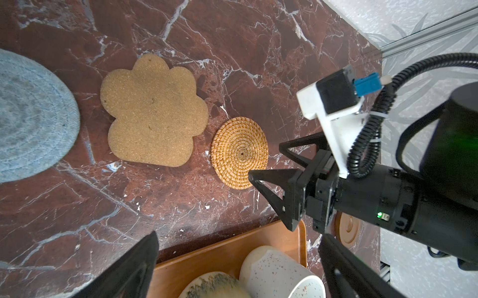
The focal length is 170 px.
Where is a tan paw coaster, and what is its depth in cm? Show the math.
Location: (148, 96)
Edge pixels: (146, 163), (160, 58)
Span in the image = √((160 - 146)² + (163 - 58)²) = 106 px
True span ≈ 11.8 cm
Distance = focal length · true span / span in the image = 170 · 11.8 / 106 = 18.9 cm
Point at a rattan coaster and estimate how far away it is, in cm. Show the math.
Location: (239, 150)
Edge pixels: (219, 177), (259, 126)
Span in the image = √((259 - 219)² + (177 - 126)²) = 65 px
True span ≈ 10.3 cm
Distance = focal length · true span / span in the image = 170 · 10.3 / 65 = 26.9 cm
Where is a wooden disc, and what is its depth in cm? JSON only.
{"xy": [347, 224], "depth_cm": 43.5}
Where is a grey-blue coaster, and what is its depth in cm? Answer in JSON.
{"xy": [38, 107], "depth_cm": 15.0}
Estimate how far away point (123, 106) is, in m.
0.183
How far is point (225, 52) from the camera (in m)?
0.256
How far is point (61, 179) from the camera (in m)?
0.162
